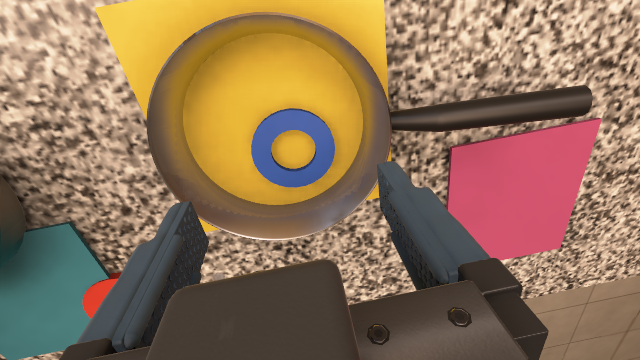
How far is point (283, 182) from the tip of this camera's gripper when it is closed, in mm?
121

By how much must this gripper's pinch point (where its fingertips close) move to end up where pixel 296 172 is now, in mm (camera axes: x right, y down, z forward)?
(-6, -20, 116)

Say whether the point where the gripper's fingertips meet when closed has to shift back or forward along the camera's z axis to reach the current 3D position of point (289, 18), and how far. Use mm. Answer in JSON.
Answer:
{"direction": "forward", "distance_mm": 27}

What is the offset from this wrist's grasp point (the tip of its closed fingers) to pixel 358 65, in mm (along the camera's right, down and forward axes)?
(43, -94, 55)

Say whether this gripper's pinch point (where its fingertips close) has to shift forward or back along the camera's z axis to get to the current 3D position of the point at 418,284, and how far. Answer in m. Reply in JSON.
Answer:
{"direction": "back", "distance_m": 0.045}

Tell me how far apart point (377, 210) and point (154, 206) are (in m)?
0.23

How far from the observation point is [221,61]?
22.7cm

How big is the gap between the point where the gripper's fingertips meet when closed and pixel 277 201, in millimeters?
139

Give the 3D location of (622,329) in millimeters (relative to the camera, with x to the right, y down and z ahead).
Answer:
(2058, 1017, 2022)

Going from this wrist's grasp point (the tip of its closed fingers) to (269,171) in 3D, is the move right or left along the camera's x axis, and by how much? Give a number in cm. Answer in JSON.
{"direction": "left", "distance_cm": 3.0}

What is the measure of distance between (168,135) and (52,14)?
109 millimetres

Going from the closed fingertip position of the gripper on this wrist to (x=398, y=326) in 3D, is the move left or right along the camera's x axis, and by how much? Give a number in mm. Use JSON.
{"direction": "right", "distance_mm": 33}

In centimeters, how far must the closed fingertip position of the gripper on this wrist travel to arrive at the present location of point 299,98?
12.1

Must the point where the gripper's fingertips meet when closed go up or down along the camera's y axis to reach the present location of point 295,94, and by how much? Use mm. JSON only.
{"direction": "up", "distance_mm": 83}

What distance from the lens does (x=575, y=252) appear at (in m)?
0.39

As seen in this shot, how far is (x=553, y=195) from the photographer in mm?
329

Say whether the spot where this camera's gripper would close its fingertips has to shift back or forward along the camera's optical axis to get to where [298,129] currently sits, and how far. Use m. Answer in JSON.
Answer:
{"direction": "forward", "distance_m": 0.096}

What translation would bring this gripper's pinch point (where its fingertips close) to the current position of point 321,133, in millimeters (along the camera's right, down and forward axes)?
(17, -53, 100)

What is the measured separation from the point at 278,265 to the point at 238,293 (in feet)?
1.00

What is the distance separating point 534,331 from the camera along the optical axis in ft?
0.23
